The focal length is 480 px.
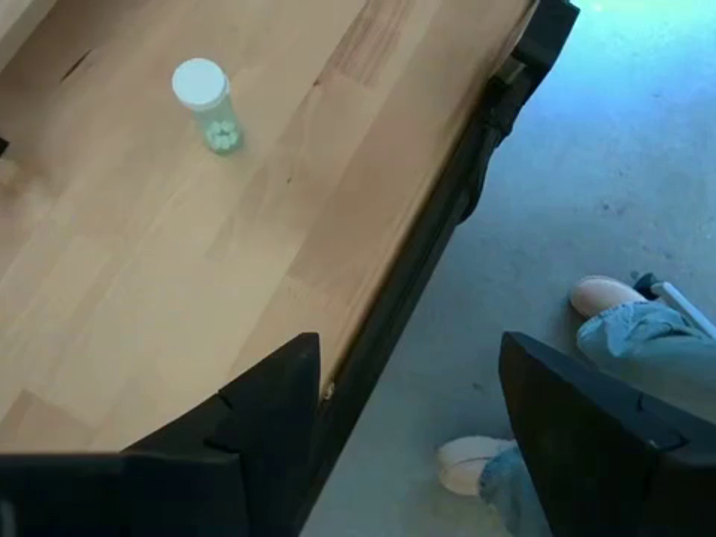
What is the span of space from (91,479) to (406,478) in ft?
3.583

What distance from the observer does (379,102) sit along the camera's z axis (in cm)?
31.9

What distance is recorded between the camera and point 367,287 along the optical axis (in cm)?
29.4

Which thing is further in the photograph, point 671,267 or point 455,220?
point 671,267

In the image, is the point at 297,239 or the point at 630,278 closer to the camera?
the point at 297,239

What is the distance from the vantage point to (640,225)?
119.8 centimetres

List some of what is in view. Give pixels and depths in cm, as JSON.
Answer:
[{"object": "green bottle", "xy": [203, 102], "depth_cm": 24.4}]

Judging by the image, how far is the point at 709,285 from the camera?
1.177 m

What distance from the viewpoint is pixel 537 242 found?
1.165m

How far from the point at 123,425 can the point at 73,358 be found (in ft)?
0.156

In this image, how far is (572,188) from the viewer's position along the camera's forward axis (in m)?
1.203

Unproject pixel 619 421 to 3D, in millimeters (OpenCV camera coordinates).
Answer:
(35, 20, 64)

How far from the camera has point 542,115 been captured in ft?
4.063

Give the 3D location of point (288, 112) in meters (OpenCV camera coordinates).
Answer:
(-0.045, -0.101, 0.312)

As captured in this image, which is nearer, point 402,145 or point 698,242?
point 402,145

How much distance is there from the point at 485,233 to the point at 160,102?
95.5 cm

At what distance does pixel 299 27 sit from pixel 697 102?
138.9 cm

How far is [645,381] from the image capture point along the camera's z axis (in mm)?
699
